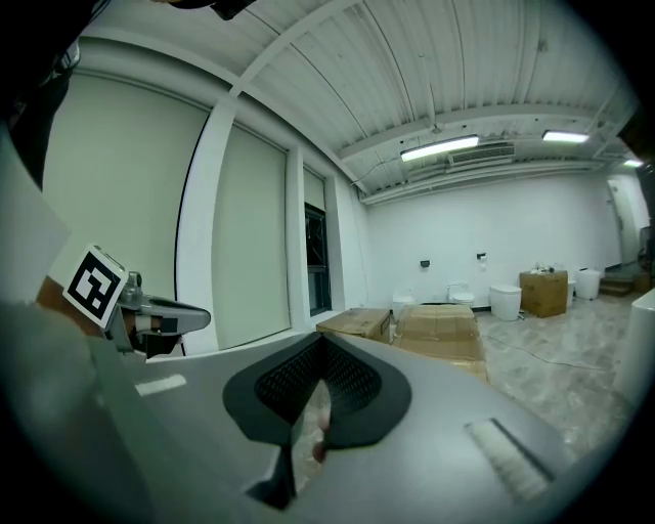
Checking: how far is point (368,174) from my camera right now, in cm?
271.2 cm or so.

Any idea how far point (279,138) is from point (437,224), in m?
Estimated: 3.007 m.

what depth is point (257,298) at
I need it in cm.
About 129.3 cm from the camera.

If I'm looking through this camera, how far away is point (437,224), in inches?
The camera is 101.1 in from point (437,224).

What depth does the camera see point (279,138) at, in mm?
Roughly 1517 mm from the viewpoint.

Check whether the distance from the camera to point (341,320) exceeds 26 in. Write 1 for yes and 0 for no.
1

